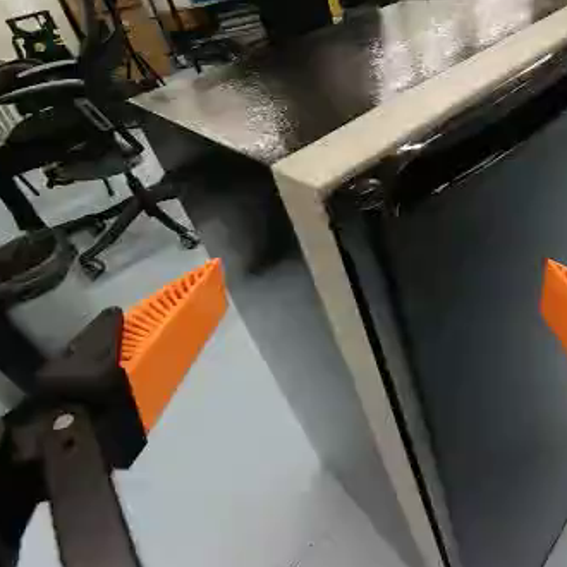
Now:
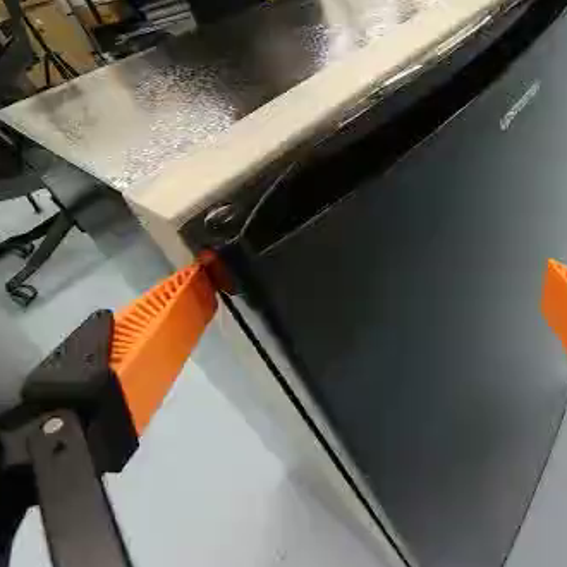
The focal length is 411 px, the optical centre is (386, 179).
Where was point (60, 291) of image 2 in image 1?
[125, 268]
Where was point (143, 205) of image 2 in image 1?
[289, 176]
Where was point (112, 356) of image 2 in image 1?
on the gripper
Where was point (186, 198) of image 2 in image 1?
[330, 171]
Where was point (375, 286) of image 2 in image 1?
[465, 268]
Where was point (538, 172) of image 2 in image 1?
out of view
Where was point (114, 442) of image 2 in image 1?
on the gripper
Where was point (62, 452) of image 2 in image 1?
on the gripper
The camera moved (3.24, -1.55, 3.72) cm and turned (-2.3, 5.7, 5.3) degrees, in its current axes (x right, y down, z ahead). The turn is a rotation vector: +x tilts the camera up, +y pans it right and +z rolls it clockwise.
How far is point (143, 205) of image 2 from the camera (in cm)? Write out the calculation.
Same point in image 1: (289, 176)
Lens distortion: small
Corrected for the turn = (289, 176) rotated by (2.3, -5.7, -5.3) degrees = (244, 170)
Disparity in x = 244 − 143 = 101 px
Pixels from centre = 244 − 386 = -142 px
Depth = (focal length × move right − pixels from centre × move ahead) / disparity = (411 × 3.24 − (-142) × 3.72) / 101 = (1331.64 − (-528.24)) / 101 = 1859.88 / 101 = 18.4 cm
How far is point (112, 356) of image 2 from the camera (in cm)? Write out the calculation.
Same point in image 1: it moves with the camera, so can't triangulate
Estimated depth ≈ 12.0 cm
